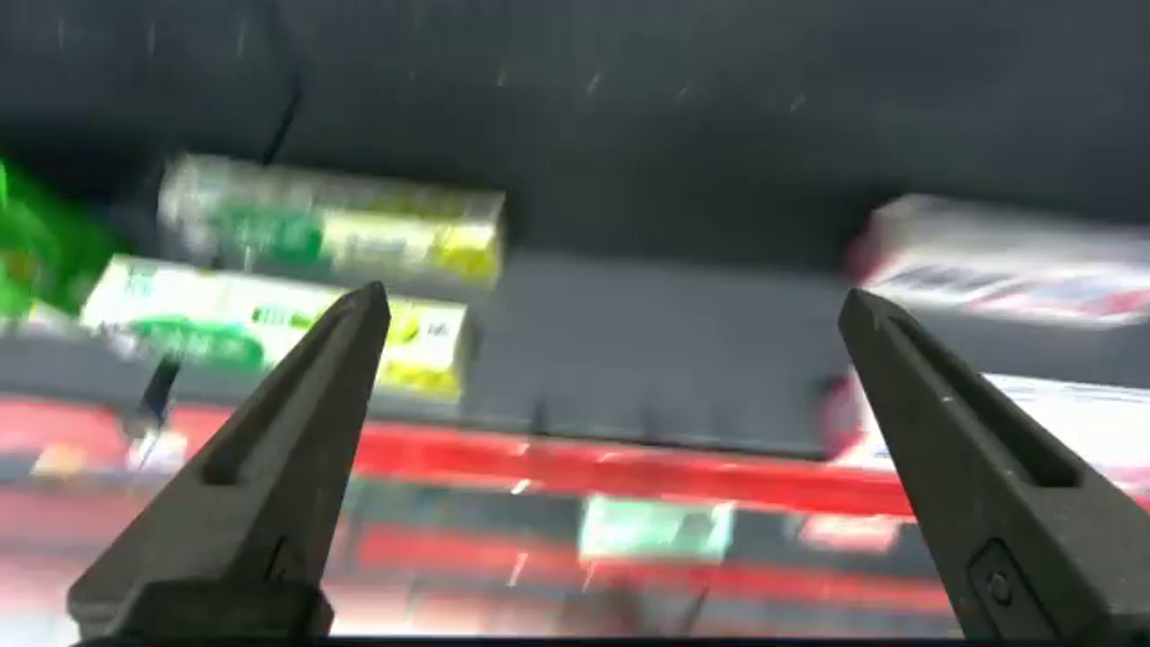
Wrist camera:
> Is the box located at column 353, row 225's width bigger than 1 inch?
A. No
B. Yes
B
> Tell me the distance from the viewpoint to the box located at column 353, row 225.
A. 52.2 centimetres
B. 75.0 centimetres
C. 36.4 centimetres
C
